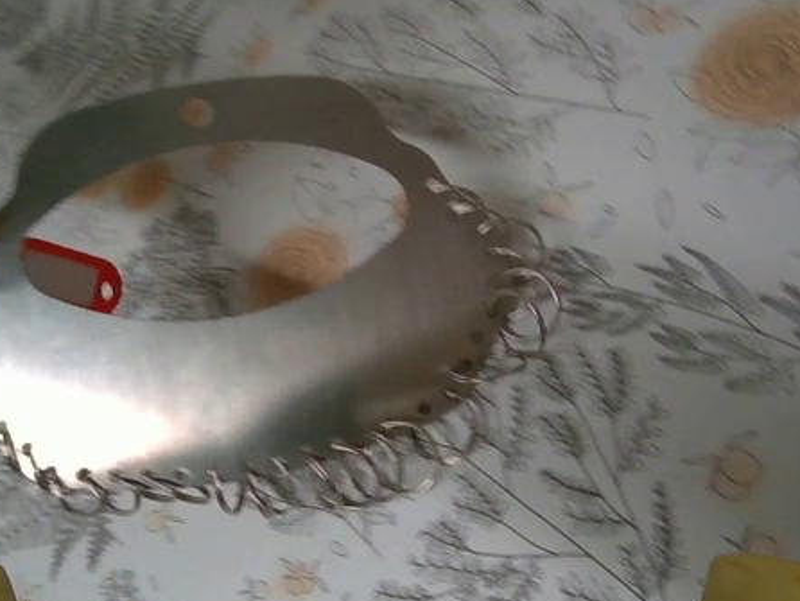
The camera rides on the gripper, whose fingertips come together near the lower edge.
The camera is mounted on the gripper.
How far is the red tag at pixel (72, 277) beyond where the jaws currently end, along the gripper axis? Measure in cm. Digits only.
13.6
What lateral offset separates the red tag at pixel (72, 277) from the gripper's fingertips? Measure in cm. Digits only. Positive means right.
-8.7
